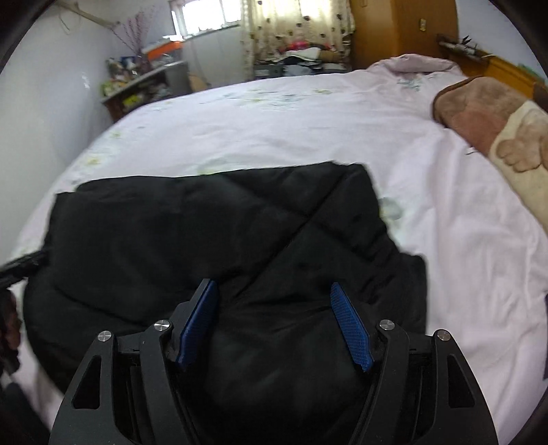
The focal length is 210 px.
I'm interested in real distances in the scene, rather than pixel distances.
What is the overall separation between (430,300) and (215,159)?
1.293 ft

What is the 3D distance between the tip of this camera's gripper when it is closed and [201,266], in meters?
0.049

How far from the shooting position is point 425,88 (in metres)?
0.549

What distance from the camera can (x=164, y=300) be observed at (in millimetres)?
123

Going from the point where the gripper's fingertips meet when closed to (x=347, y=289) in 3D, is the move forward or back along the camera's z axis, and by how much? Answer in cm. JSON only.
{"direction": "back", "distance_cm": 2.9}

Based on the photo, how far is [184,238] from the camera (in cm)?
13.8

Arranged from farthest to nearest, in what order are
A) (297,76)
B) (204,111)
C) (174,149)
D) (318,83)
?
1. (297,76)
2. (318,83)
3. (204,111)
4. (174,149)

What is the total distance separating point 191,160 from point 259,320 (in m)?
0.371

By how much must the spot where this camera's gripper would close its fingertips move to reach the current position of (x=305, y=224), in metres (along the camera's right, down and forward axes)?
(0.020, -0.040, 0.006)

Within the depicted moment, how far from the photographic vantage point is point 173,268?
132 millimetres

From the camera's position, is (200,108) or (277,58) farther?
(277,58)

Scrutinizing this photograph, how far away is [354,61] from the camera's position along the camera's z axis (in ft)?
3.970

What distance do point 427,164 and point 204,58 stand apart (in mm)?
1942

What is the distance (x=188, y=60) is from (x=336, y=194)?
2037 millimetres

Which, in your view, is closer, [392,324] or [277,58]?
[392,324]

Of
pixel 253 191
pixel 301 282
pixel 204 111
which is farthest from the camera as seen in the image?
pixel 204 111

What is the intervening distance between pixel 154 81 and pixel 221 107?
134.1 centimetres

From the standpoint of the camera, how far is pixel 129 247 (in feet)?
0.430

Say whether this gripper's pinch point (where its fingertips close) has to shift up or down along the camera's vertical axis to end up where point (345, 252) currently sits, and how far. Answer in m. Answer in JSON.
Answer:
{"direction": "up", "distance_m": 0.022}

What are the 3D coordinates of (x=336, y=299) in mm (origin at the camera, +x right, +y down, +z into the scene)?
(34, 37, 105)

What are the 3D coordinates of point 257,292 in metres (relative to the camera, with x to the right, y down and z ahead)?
(-0.009, 0.036, 0.119)

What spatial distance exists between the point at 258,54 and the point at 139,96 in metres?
1.024

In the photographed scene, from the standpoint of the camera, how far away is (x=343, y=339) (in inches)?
3.57

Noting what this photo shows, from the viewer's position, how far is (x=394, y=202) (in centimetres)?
24.0

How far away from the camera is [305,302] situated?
0.384 ft

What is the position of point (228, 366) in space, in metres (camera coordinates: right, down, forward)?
(-0.021, 0.064, 0.082)
